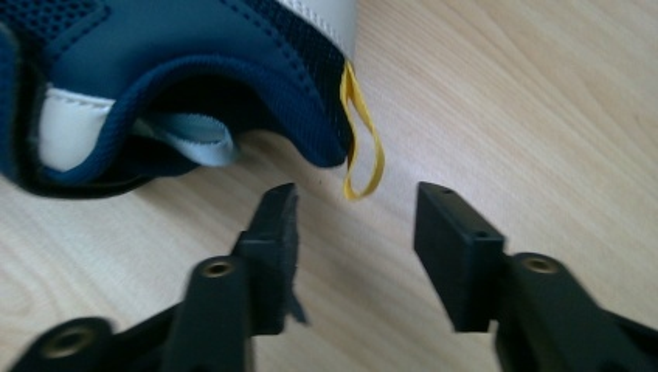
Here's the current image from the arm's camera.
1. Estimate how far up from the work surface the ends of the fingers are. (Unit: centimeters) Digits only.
3.6
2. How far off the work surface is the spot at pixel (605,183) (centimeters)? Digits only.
0.0
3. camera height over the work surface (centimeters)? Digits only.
14.5
